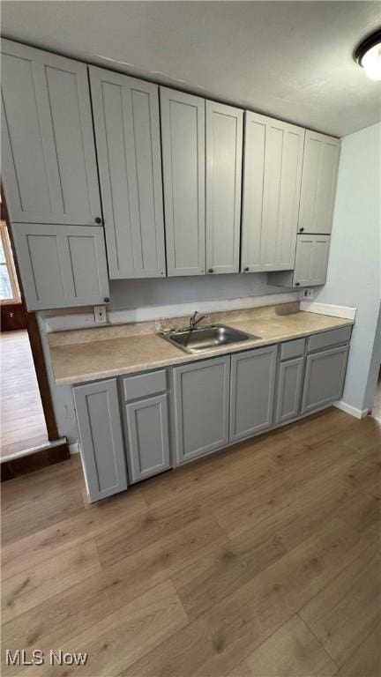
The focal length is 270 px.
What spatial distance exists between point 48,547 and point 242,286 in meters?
2.31

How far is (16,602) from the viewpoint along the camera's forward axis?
3.84 ft

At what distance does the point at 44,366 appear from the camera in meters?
1.84

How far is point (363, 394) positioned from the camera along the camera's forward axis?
242 centimetres

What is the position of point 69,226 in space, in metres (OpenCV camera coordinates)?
(-0.67, -0.62, 1.47)

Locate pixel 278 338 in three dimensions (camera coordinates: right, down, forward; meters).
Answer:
(0.65, 0.00, 1.96)

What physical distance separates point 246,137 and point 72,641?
9.28 ft

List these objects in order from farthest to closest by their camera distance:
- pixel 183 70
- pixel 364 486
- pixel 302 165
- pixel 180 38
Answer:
pixel 302 165 > pixel 364 486 > pixel 183 70 > pixel 180 38

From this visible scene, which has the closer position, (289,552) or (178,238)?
(289,552)

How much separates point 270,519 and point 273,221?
2.08 metres

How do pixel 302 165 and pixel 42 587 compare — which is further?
pixel 302 165

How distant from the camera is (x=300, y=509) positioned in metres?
1.59

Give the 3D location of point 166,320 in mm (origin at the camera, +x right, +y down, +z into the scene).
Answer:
(-197, -147, 2158)

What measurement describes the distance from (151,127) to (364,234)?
6.11ft

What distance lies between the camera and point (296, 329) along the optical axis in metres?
2.18

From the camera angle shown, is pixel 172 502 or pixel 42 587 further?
pixel 172 502

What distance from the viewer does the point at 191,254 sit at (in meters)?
1.86

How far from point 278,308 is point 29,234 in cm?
222

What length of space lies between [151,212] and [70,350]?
102cm

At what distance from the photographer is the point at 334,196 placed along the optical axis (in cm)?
238

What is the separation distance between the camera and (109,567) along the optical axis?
1.31 m

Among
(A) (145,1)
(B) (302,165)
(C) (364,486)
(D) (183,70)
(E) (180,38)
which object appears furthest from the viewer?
(B) (302,165)

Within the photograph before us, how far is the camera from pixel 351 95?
5.48 feet
